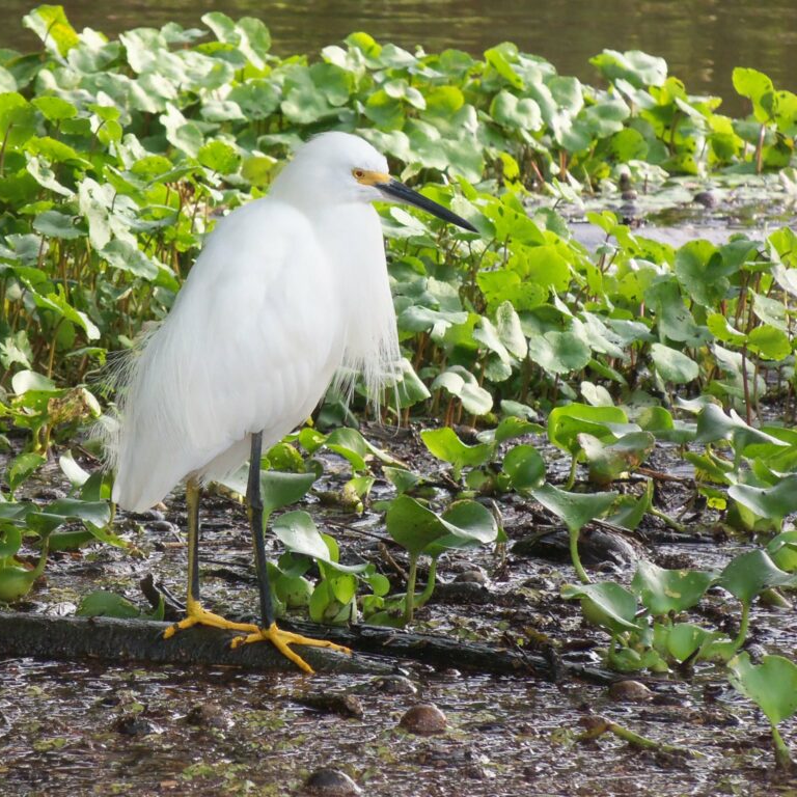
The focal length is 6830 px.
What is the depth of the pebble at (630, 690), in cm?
558.6
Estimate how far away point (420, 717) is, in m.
5.480
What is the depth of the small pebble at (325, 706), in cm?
554.0
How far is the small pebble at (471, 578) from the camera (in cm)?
595.0
